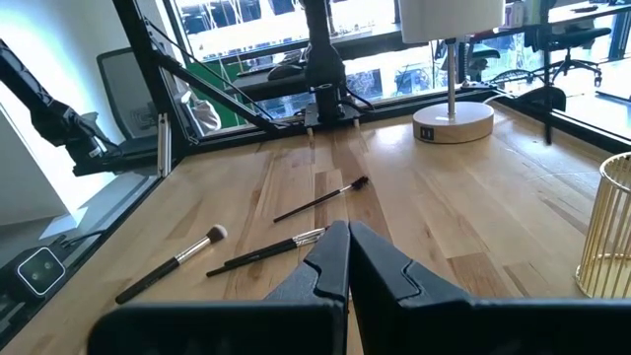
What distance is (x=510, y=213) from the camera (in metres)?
0.353

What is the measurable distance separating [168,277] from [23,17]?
123.35 inches

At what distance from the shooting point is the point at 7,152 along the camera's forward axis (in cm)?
237.0

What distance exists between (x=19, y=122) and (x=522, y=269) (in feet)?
10.521

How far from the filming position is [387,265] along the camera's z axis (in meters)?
0.072

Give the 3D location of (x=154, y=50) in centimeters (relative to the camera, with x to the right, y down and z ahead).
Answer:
(-33.1, -25.5, 63.3)

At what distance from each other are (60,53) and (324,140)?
9.968ft

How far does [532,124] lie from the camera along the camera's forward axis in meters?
0.551

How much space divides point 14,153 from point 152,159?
2.537 m

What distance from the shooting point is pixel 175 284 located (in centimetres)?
35.3

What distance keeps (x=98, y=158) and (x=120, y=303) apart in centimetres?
52.2

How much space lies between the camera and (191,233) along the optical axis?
443 millimetres

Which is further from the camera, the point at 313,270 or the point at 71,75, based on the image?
the point at 71,75

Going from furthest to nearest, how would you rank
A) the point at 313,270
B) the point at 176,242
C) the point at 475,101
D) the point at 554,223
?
the point at 475,101
the point at 176,242
the point at 554,223
the point at 313,270

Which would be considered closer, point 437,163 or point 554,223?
point 554,223

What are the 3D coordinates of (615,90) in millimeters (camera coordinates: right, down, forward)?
(2791, -841, 3017)

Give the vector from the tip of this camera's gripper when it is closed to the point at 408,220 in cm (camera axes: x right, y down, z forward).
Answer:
(9.2, 3.0, 26.8)

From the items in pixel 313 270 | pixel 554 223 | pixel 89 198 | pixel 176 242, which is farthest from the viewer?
pixel 89 198

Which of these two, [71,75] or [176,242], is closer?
[176,242]

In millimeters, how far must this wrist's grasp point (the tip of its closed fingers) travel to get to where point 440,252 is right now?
244

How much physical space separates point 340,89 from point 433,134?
0.857 feet

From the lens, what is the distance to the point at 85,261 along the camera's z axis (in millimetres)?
425

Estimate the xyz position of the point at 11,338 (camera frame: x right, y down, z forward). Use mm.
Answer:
(-313, 162, 324)

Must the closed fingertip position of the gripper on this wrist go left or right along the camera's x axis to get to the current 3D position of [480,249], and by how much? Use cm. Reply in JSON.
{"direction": "right", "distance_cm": 14.6}

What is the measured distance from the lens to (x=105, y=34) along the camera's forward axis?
299.0cm

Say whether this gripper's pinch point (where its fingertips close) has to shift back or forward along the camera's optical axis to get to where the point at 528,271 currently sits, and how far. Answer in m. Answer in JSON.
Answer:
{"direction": "forward", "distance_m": 0.170}

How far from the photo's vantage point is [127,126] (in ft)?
6.586
